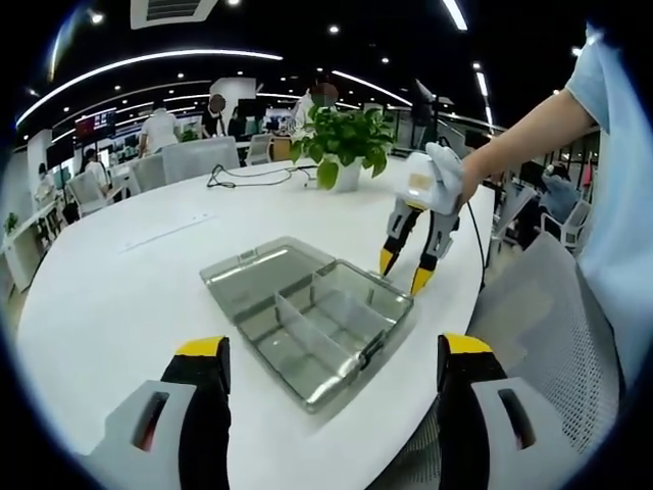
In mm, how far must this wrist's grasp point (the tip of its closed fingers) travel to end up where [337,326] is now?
132

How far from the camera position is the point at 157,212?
1.659ft

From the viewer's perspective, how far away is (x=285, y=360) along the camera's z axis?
7.66 inches

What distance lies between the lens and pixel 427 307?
10.81 inches

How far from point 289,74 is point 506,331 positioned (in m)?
5.96

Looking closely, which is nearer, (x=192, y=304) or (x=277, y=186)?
(x=192, y=304)

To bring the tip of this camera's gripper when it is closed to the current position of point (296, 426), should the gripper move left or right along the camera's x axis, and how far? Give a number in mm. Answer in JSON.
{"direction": "left", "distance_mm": 34}

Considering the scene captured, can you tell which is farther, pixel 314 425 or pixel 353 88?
pixel 353 88

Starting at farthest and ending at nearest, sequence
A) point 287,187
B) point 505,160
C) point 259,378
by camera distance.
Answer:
point 287,187
point 505,160
point 259,378

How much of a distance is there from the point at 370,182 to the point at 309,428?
34.46 inches

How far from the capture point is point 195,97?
3822mm

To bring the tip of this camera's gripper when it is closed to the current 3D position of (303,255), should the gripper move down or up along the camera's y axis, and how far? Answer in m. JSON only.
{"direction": "up", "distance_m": 0.041}

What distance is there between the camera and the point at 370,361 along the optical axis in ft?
0.66

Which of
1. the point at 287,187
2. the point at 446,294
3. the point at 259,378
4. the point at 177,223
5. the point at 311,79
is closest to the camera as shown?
the point at 259,378

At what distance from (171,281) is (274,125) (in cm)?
525.6

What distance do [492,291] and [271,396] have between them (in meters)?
0.35

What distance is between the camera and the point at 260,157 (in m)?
2.78

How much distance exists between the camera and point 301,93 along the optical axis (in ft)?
14.57

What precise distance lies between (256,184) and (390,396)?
2.528ft

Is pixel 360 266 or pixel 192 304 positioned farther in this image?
pixel 360 266

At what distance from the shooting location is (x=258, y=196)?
633mm

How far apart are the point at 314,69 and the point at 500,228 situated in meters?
5.30

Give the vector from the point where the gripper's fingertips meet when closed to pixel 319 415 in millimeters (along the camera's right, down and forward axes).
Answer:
(-14, 95, 30)

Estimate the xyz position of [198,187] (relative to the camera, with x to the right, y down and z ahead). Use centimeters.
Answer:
(-54.2, -22.9, 73.2)

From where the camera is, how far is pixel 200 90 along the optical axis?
12.249 feet

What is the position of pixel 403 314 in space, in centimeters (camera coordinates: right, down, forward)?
(7.3, 7.3, 20.3)

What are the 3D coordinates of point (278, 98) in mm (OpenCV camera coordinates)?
(-1374, -3698, 4452)
